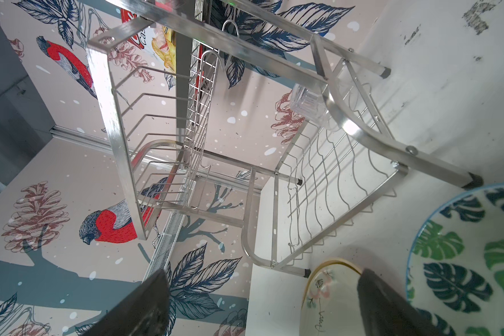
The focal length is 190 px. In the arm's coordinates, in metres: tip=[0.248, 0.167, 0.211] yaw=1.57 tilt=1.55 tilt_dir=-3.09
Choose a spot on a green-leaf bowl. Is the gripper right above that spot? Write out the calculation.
Green-leaf bowl: pixel (480, 267)
Going straight down, the gripper lands at: (458, 327)
Gap right in the picture ≈ 0.032 m
Gap up in the picture ≈ 0.021 m
Picture right, in the arm's axes = (cos(yaw), sin(yaw)) = (cos(1.57), sin(1.57)) = (0.001, 1.000)
Picture up, in the arm's axes = (-sin(yaw), cos(yaw)) = (-1.000, 0.001)
Move = gap right * picture right + gap up * picture up = 0.032 * (0.001, 1.000) + 0.021 * (-1.000, 0.001) = (-0.021, 0.032) m
New position = tip + move = (0.248, 0.167) + (-0.021, 0.032) = (0.227, 0.199) m
Length of the move = sqrt((-0.021)^2 + 0.032^2) = 0.038 m
Lined up (within 0.02 m)? 0.038 >= 0.02, so no
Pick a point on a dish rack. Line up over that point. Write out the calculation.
Dish rack: pixel (115, 133)
Going straight down, the gripper lands at: (458, 327)
Gap right in the picture ≈ -0.017 m
Gap up in the picture ≈ 0.101 m
Picture right, in the arm's axes = (cos(yaw), sin(yaw)) = (cos(1.57), sin(1.57)) = (0.001, 1.000)
Picture up, in the arm's axes = (-sin(yaw), cos(yaw)) = (-1.000, 0.001)
Move = gap right * picture right + gap up * picture up = -0.017 * (0.001, 1.000) + 0.101 * (-1.000, 0.001) = (-0.101, -0.017) m
New position = tip + move = (0.248, 0.167) + (-0.101, -0.017) = (0.147, 0.150) m
Length of the move = sqrt((-0.101)^2 + (-0.017)^2) = 0.102 m
Lined up to begin with (within 0.02 m)? 0.102 >= 0.02, so no
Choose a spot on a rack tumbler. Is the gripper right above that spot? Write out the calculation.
Rack tumbler: pixel (309, 106)
Going straight down, the gripper lands at: (458, 327)
Gap right in the picture ≈ 0.043 m, ignoring height (the point only appears left of the landing spot because of the viewpoint)
Gap up in the picture ≈ 0.274 m
Picture right, in the arm's axes = (cos(yaw), sin(yaw)) = (cos(1.57), sin(1.57)) = (0.001, 1.000)
Picture up, in the arm's axes = (-sin(yaw), cos(yaw)) = (-1.000, 0.001)
Move = gap right * picture right + gap up * picture up = 0.043 * (0.001, 1.000) + 0.274 * (-1.000, 0.001) = (-0.274, 0.043) m
New position = tip + move = (0.248, 0.167) + (-0.274, 0.043) = (-0.026, 0.210) m
Length of the move = sqrt((-0.274)^2 + 0.043^2) = 0.277 m
Lined up (within 0.02 m)? 0.277 >= 0.02, so no
